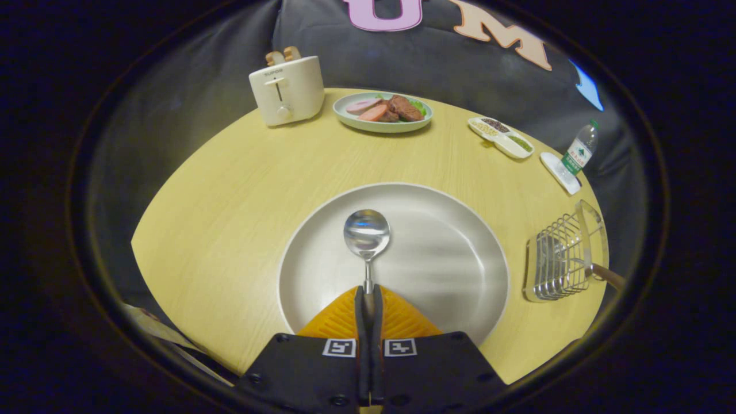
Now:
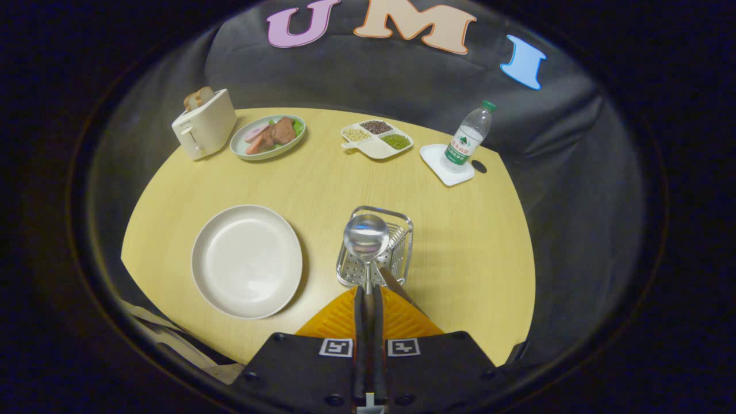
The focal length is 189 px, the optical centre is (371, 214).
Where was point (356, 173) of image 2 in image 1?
[503, 168]
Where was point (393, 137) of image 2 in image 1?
[516, 138]
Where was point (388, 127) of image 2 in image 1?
[506, 128]
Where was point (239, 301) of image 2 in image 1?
hidden
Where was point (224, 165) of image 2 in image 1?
[323, 135]
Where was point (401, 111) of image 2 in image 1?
[505, 114]
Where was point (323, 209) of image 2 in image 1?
[489, 203]
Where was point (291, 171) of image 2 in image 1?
[434, 153]
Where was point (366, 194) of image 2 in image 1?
[521, 193]
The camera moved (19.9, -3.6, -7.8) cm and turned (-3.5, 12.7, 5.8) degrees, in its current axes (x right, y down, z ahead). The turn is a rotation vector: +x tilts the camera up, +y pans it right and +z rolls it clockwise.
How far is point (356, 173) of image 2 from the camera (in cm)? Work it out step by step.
Same point in image 1: (503, 168)
Lens distortion: too large to triangulate
Estimated depth ~ 39.1 cm
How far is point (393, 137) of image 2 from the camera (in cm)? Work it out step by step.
Same point in image 1: (516, 138)
Lens distortion: too large to triangulate
Estimated depth ~ 46.0 cm
